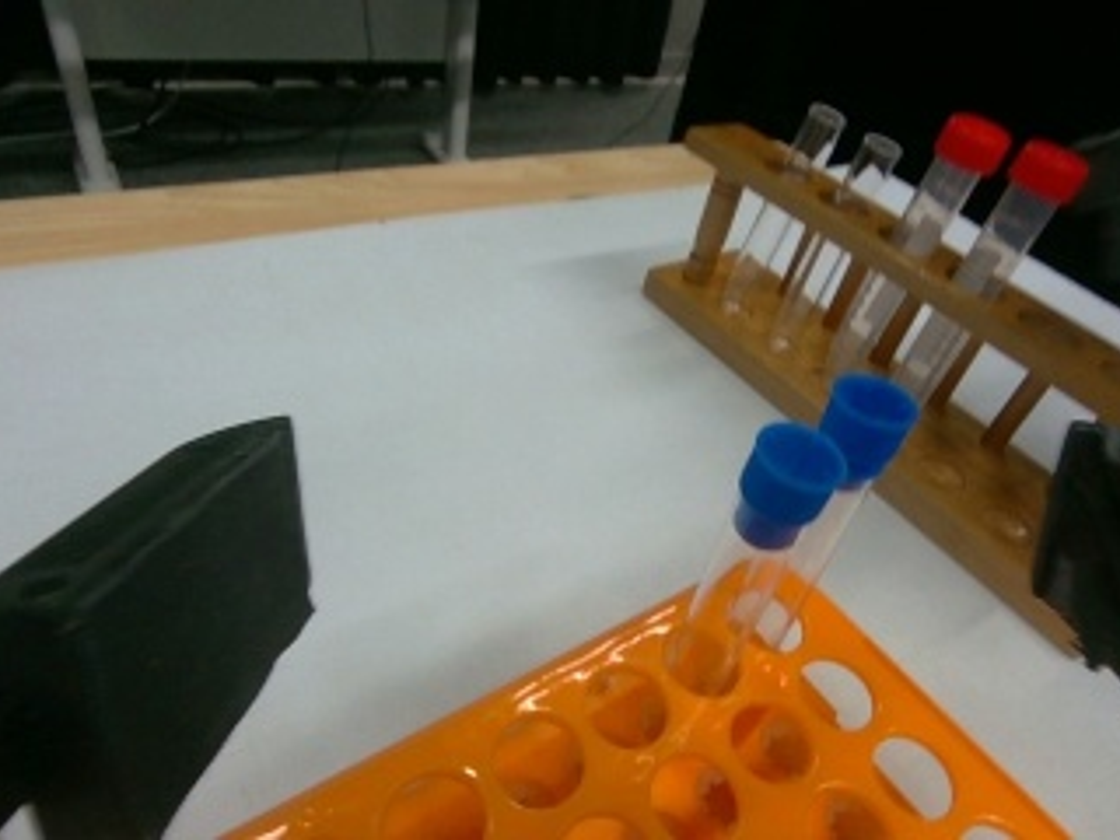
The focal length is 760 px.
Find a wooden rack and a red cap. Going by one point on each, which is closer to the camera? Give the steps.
Wooden rack: pixel (960, 481), depth ≈ 29.6 cm
Red cap: pixel (971, 145), depth ≈ 24.4 cm
Depths: 24.4 < 29.6
Closer to the camera: red cap
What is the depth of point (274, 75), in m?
1.957
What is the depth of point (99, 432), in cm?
24.9
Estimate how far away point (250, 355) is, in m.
0.292
